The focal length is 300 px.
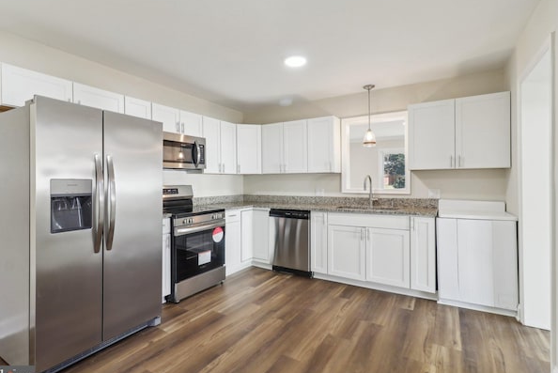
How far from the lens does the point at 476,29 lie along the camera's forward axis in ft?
8.15

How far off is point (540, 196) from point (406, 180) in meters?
1.48

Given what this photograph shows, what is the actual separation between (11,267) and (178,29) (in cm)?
212

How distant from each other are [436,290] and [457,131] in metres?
1.73

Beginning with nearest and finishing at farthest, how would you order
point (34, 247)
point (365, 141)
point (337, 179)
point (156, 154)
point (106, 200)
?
point (34, 247) → point (106, 200) → point (156, 154) → point (365, 141) → point (337, 179)

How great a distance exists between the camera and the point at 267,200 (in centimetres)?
498

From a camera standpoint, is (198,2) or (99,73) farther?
(99,73)

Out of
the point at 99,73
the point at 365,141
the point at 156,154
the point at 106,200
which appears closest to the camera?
the point at 106,200

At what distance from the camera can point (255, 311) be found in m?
2.91

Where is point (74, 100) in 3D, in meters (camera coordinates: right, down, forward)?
(-1.80, -0.76, 2.57)

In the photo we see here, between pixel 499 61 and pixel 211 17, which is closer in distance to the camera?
pixel 211 17

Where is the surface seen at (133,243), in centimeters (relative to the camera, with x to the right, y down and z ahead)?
(-117, 46, 237)

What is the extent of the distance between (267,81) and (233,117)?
155cm

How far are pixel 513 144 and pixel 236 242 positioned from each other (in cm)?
328

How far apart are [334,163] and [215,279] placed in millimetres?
2185

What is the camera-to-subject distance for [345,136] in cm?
435

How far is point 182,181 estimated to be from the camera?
4.00 meters

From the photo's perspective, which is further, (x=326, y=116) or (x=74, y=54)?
(x=326, y=116)

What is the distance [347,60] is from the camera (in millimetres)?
3058

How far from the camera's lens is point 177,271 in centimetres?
307

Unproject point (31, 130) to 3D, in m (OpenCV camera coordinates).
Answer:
(-1.55, -0.35, 1.83)

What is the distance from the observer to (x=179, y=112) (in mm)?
3559

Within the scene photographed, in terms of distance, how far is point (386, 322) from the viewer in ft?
8.84
